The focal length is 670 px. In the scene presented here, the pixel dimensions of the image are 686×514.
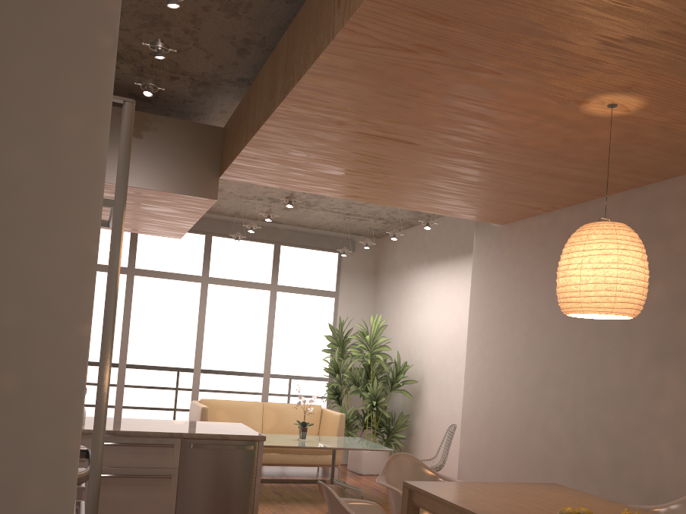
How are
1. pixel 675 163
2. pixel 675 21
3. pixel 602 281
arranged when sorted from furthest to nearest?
pixel 675 163, pixel 602 281, pixel 675 21

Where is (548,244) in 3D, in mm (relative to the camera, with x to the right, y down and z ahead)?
(1665, -99, 5527)

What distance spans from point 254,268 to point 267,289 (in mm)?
357

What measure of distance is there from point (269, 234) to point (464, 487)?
6.77 meters

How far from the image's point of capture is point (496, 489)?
11.8 ft

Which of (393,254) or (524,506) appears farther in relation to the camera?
(393,254)

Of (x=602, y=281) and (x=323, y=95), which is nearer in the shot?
(x=602, y=281)

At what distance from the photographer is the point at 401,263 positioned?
973 centimetres

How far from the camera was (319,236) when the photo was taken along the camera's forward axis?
10216 millimetres

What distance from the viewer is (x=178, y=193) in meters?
5.17

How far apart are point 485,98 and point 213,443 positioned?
2.70 metres

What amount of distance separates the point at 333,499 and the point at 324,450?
502 centimetres

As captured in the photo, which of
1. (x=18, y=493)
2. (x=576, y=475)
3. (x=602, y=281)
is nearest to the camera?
(x=18, y=493)

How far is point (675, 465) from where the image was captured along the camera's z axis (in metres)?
4.03

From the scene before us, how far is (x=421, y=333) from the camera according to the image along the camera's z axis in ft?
29.1

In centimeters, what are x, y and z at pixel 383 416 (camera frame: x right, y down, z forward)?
(54, 213, 879)

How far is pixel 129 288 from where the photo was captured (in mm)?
9158

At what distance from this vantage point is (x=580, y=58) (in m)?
2.94

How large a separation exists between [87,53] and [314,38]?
7.78 feet

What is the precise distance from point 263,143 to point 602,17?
2294 millimetres

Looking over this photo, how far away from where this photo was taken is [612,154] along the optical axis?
4.09 metres

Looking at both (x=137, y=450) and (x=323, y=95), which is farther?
(x=137, y=450)

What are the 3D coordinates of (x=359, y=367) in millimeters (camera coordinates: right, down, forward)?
(220, 1457, 8728)
